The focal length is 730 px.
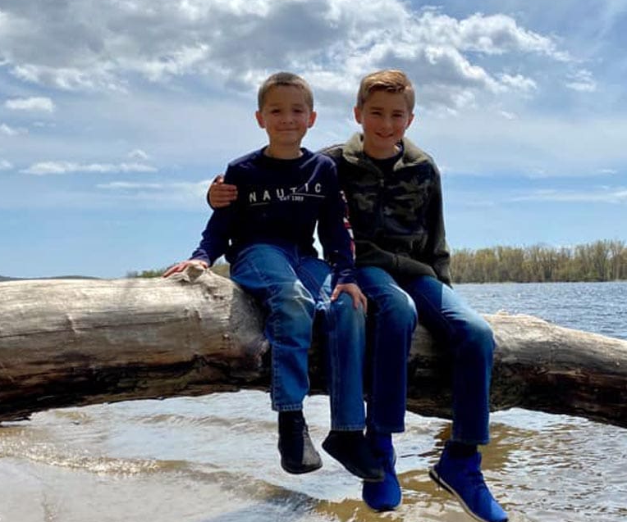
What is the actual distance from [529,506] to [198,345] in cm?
411

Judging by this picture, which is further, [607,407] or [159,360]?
[607,407]

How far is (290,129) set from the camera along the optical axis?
3.68m

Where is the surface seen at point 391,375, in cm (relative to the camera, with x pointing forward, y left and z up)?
(342, -37, -54)

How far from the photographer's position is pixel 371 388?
11.4 feet

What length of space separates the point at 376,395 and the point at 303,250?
34.7 inches

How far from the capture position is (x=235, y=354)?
3.44 metres

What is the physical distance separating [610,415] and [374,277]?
5.90ft

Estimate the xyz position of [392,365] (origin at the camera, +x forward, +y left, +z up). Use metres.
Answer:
(3.42, -0.38, -0.50)

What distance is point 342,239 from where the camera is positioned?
3.66 meters

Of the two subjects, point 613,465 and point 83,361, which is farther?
point 613,465

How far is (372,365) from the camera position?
11.4ft

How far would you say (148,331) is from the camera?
3348mm

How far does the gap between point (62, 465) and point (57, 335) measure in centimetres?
549

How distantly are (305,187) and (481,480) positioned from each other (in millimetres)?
1689

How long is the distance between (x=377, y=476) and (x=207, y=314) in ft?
3.58

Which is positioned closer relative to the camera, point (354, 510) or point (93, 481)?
point (354, 510)

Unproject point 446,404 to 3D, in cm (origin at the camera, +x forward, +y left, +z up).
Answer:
(388, -71, -77)

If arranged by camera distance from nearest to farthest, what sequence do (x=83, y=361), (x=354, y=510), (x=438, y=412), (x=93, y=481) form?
(x=83, y=361) → (x=438, y=412) → (x=354, y=510) → (x=93, y=481)

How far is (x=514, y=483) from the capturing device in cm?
697

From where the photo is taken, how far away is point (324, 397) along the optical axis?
1375 centimetres

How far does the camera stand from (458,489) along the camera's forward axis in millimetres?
3478

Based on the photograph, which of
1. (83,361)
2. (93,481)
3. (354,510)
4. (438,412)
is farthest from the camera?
(93,481)
